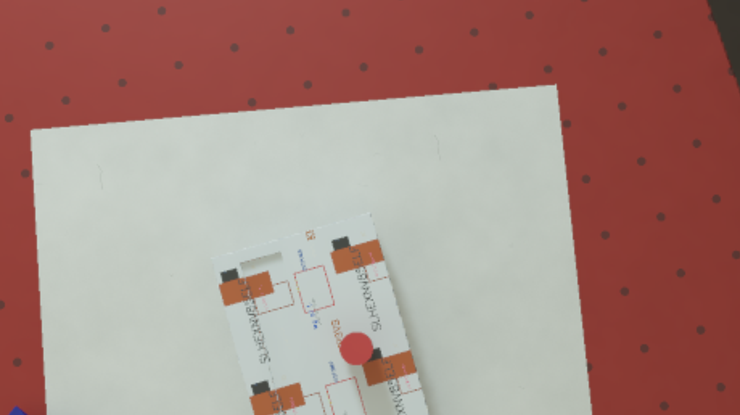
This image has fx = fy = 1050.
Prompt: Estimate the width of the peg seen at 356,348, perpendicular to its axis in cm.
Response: 1.9

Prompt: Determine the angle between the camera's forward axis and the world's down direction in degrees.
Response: 7

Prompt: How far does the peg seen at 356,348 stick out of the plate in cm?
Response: 2.9

